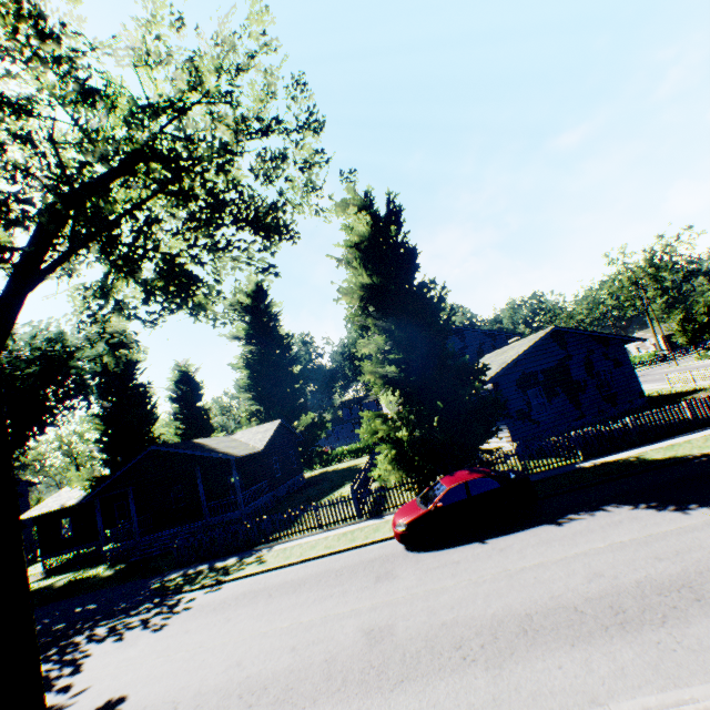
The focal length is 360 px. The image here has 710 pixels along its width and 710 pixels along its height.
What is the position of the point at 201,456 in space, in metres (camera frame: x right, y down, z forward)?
(-10.36, 6.84, 23.94)

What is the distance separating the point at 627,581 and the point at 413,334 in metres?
11.8

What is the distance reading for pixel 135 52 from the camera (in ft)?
23.6

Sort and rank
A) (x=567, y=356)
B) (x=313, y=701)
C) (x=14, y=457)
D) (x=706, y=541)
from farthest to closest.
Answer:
(x=14, y=457), (x=567, y=356), (x=706, y=541), (x=313, y=701)

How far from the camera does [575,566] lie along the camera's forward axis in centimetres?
794

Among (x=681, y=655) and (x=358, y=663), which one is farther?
(x=358, y=663)

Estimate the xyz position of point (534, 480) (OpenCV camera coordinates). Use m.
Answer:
(7.46, 5.24, 14.77)

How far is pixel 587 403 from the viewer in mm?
21062

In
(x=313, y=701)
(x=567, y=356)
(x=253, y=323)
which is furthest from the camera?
(x=253, y=323)

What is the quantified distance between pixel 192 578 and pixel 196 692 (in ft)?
28.4

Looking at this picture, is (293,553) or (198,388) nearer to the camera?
(293,553)

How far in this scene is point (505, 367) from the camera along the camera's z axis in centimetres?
1984

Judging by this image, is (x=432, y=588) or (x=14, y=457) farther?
(x=14, y=457)

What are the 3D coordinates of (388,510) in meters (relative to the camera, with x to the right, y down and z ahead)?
(1.58, 7.29, 16.61)

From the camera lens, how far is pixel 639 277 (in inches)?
2586

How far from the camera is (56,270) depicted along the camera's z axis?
5.45m

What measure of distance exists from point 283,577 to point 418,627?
661cm

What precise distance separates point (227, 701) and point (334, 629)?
7.94 ft

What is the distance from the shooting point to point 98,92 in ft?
20.8

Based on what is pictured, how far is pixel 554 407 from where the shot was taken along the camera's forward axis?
20.5 meters

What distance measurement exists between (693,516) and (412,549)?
24.3 feet

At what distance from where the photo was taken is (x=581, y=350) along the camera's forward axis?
72.0 ft

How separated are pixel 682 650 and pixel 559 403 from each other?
17.2m
